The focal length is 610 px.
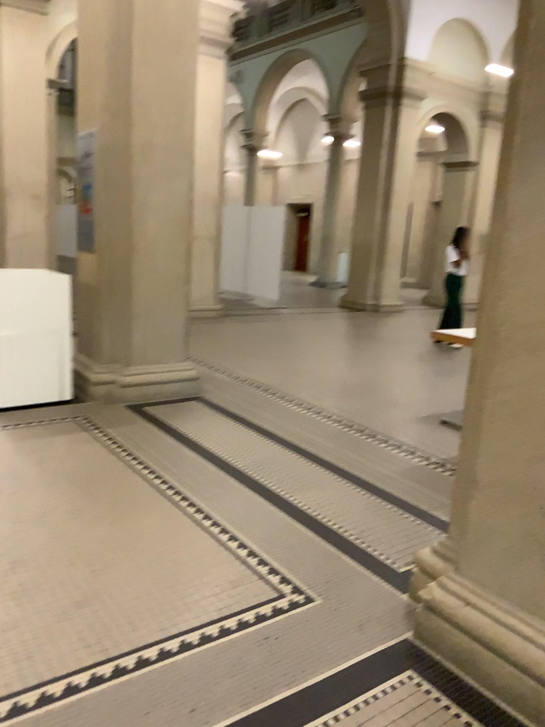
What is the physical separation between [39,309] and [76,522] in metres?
2.14

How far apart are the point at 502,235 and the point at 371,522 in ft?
5.58

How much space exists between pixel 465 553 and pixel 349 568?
2.19 ft

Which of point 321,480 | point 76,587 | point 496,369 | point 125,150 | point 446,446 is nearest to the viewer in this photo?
point 496,369

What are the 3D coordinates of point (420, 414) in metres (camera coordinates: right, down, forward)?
(1.17, 0.43, 4.85)

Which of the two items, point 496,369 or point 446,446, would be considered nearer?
point 496,369

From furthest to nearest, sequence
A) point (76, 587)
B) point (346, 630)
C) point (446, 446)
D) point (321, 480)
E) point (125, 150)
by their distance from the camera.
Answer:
point (125, 150) > point (446, 446) > point (321, 480) > point (76, 587) > point (346, 630)

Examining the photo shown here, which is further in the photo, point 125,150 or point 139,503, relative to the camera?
point 125,150

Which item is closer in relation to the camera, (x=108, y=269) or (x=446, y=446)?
(x=446, y=446)

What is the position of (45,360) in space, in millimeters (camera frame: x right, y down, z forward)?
(-1726, -5, 4582)

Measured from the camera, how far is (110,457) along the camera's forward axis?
3721 millimetres

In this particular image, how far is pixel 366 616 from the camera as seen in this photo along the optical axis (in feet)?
7.59

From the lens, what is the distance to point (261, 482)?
3488mm

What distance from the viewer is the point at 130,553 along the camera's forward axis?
8.67 ft

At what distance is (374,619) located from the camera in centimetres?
230

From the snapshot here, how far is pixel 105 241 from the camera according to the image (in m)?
4.96

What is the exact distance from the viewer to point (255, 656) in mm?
2066

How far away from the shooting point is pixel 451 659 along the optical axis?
2062mm

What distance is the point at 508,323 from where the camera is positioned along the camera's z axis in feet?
6.24

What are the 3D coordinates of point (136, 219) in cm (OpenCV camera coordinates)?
(-107, -111, 470)

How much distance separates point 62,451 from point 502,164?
300cm

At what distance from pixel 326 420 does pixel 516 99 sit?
3.14 meters

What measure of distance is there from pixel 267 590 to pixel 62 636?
2.58 ft
